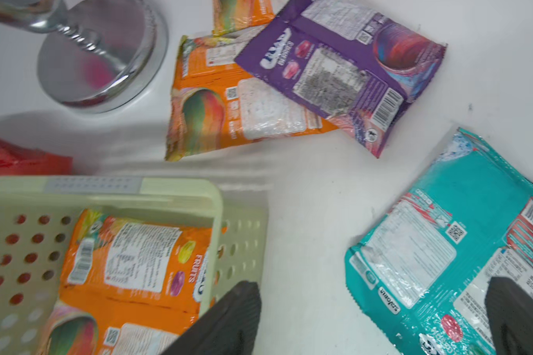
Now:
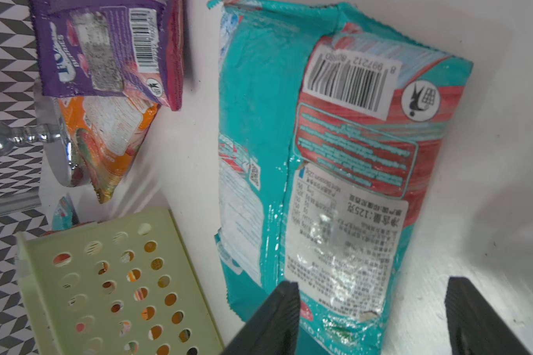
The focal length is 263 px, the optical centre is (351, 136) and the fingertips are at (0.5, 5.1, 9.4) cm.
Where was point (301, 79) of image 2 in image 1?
[522, 208]
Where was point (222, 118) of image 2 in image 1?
[430, 185]
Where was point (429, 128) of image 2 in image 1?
out of view
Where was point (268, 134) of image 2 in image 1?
[483, 218]
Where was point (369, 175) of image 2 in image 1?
out of view
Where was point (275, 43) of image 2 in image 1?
[504, 180]
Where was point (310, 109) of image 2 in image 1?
[523, 224]
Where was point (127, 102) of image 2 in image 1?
[304, 114]
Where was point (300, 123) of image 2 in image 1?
[514, 228]
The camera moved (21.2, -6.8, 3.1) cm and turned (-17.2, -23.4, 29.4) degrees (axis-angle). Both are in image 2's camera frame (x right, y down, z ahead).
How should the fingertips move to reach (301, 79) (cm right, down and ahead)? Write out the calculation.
Match in image 1: (522, 208)
Lens distortion: small
Without the rotation = (522, 208) rotated by (17.2, 23.4, -29.4) degrees = (750, -36)
Disparity in x = 750 - 301 = 449 px
Pixels from centre = 750 - 351 = 399 px
Depth = (focal length × move right - pixels from centre × move ahead) / disparity = (263 × 21.2 - 399 × 3.1) / 449 = (5575.6 - 1236.9) / 449 = 4338.7 / 449 = 9.7 cm
Right of the camera = (x - centre x) × depth / focal length = (301 - 351) × 9.7 / 263 = -1.8 cm
Down from the camera = (y - centre y) × depth / focal length = (79 - 136) × 9.7 / 263 = -2.1 cm
From the fingertips = (right, down, depth) - fingertips = (-1.8, -2.1, 9.7) - (0.5, 5.1, 9.4) = (-2.3, -7.2, 0.3) cm
If I closed now, would that point be between the fingertips? no
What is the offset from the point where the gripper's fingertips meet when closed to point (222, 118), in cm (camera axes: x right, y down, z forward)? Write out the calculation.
Match in image 1: (430, 185)
Lens distortion: small
Without the rotation = (430, 185) rotated by (17.2, 23.4, -29.4) degrees = (567, 19)
Disparity in x = 567 - 222 = 345 px
Pixels from centre = 567 - 351 = 216 px
Depth = (focal length × move right - pixels from centre × move ahead) / disparity = (263 × 21.2 - 216 × 3.1) / 345 = (5575.6 - 669.6) / 345 = 4906 / 345 = 14.2 cm
Right of the camera = (x - centre x) × depth / focal length = (222 - 351) × 14.2 / 263 = -7.0 cm
Down from the camera = (y - centre y) × depth / focal length = (118 - 136) × 14.2 / 263 = -1.0 cm
From the fingertips = (right, down, depth) - fingertips = (-7.0, -1.0, 14.2) - (0.5, 5.1, 9.4) = (-7.5, -6.1, 4.8) cm
If I closed now, would that point be between the fingertips? no
